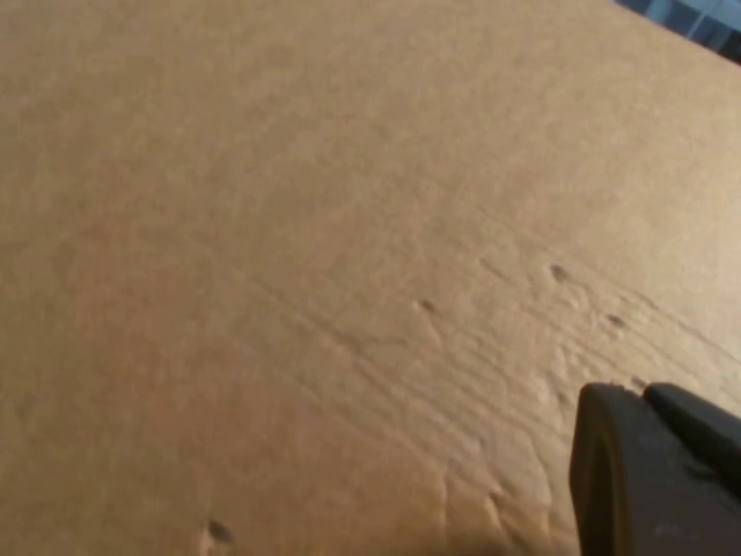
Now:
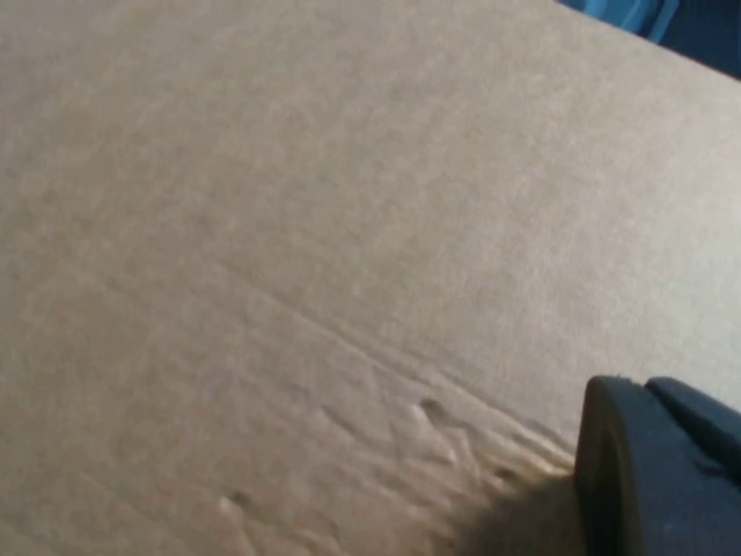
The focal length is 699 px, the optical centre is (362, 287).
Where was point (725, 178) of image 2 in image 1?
out of view
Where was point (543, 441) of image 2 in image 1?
hidden
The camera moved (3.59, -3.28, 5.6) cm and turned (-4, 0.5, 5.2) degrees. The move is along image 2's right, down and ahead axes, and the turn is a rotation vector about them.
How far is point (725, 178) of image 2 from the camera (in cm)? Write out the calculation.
In image 1: out of view, so can't triangulate
Depth by eye ≈ 30.7 cm
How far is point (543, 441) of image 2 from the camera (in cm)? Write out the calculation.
In image 1: hidden, so can't triangulate
Depth by eye ≈ 22.6 cm
